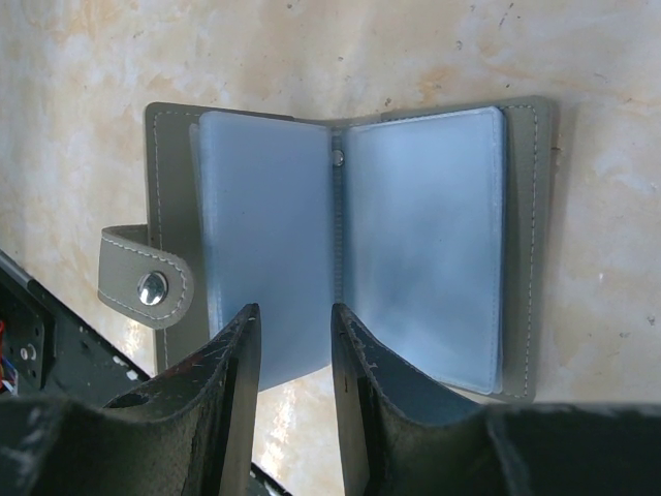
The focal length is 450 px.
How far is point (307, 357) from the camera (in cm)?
17.4
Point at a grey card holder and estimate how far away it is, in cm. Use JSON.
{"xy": [376, 212], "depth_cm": 17.2}
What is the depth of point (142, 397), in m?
0.075
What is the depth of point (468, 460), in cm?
3.8
